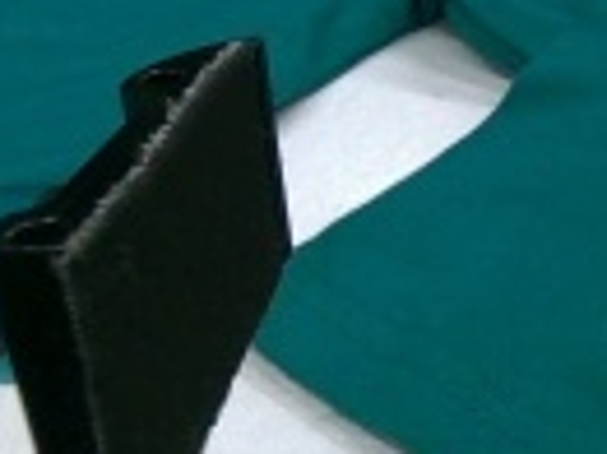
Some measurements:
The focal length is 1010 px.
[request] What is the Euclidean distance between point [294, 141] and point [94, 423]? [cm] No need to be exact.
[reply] 16 cm
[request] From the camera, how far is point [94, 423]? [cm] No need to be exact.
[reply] 8 cm
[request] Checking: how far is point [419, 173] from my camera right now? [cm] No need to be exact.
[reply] 22 cm
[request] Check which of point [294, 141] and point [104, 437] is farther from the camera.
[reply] point [294, 141]
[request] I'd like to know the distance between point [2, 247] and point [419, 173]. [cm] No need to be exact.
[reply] 15 cm
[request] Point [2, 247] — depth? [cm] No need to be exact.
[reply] 7 cm
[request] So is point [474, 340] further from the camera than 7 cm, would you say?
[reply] yes
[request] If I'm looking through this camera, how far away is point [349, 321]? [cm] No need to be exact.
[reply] 19 cm
